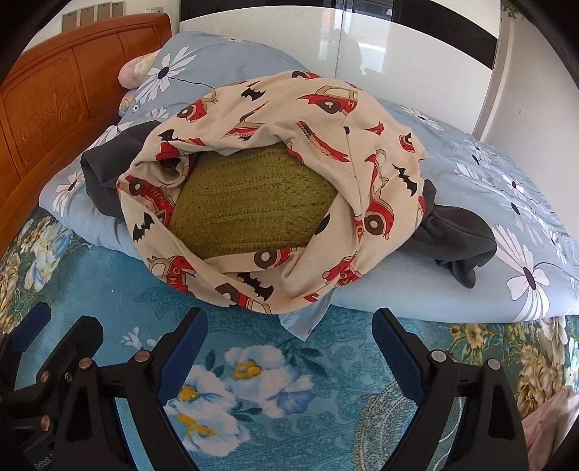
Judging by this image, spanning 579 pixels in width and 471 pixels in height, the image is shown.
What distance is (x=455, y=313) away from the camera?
0.223m

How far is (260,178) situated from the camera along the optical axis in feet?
0.631

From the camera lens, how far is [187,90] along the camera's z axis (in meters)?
0.497

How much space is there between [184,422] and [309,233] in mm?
237

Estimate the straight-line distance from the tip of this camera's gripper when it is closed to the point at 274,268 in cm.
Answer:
7.7

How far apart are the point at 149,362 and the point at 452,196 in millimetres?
483

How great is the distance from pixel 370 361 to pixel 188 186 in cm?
27.0

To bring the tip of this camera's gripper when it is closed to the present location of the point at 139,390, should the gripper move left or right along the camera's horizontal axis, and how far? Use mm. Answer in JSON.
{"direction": "left", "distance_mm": 51}

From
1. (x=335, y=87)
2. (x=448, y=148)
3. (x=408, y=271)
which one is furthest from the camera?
(x=448, y=148)

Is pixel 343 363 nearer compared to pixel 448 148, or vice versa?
pixel 343 363

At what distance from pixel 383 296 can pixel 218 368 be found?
0.653ft

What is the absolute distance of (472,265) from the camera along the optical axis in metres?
0.208

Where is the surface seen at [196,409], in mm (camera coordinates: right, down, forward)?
(-97, 168, 175)

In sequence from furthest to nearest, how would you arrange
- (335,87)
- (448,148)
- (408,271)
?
(448,148) > (408,271) > (335,87)

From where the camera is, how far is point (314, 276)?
18.2 centimetres

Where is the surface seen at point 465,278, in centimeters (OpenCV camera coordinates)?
(22.8, 3.7, 22.0)

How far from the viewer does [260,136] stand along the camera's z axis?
0.172 m

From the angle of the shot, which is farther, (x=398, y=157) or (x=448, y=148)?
(x=448, y=148)

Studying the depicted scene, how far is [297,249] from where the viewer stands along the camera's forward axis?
0.197 metres

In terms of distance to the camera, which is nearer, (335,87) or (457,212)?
(335,87)

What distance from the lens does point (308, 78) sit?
0.205m

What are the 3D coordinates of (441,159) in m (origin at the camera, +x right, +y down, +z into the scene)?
(0.416, -0.244, 0.468)

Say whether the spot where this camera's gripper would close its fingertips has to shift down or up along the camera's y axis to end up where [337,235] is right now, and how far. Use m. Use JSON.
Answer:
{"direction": "up", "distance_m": 0.048}

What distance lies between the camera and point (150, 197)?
0.638ft

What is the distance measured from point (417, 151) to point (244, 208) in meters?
0.245

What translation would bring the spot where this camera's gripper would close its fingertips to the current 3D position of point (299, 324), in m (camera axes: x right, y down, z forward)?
(0.010, 0.043, 0.096)

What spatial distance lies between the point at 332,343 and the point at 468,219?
0.235 m
